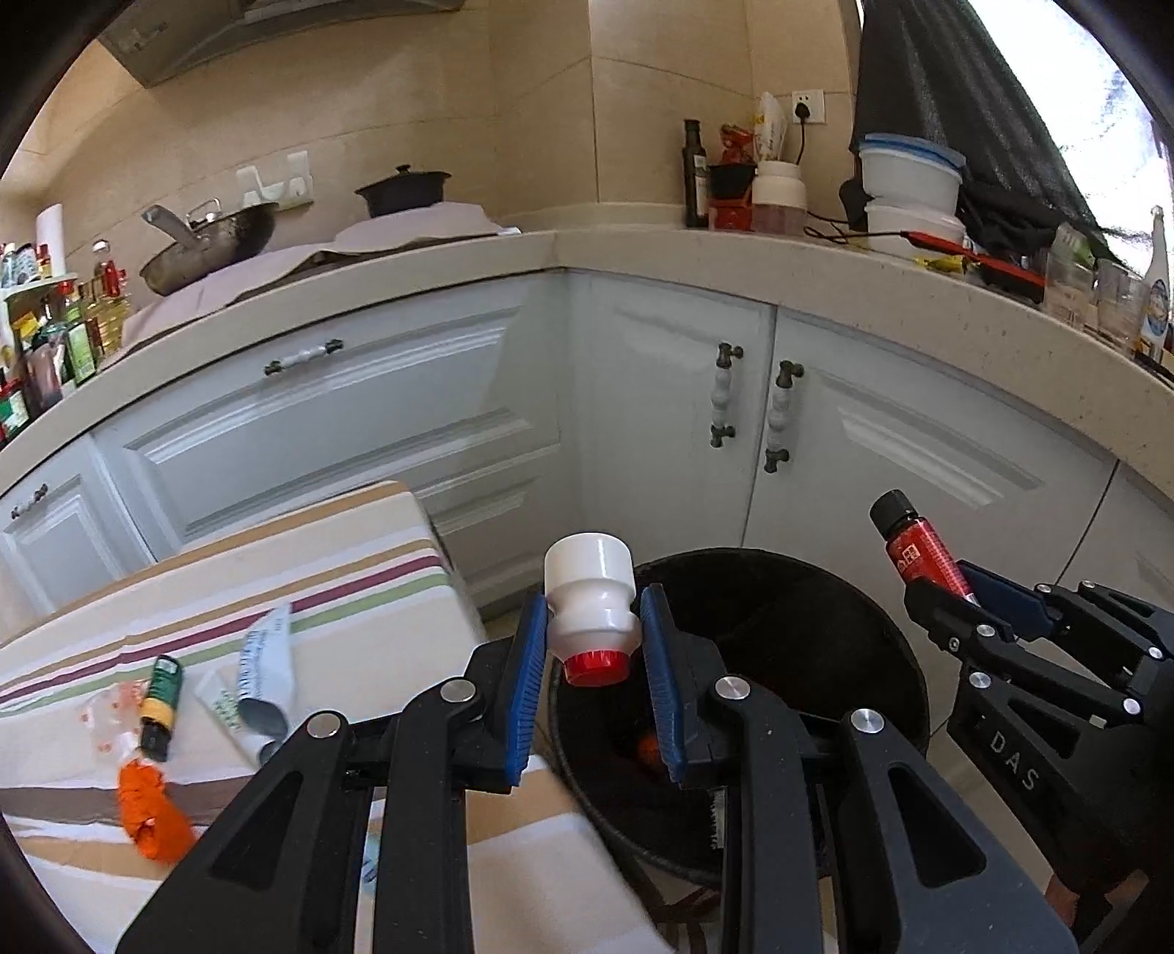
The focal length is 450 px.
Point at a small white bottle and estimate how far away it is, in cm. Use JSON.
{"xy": [591, 601], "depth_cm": 11.4}
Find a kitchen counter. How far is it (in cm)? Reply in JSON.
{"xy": [660, 243], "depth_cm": 44.0}
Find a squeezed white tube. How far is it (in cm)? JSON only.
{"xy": [261, 682], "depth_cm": 16.2}
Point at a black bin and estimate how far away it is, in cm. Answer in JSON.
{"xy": [866, 609], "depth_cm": 30.9}
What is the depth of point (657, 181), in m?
0.714
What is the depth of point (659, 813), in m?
0.321
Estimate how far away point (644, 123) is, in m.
0.637
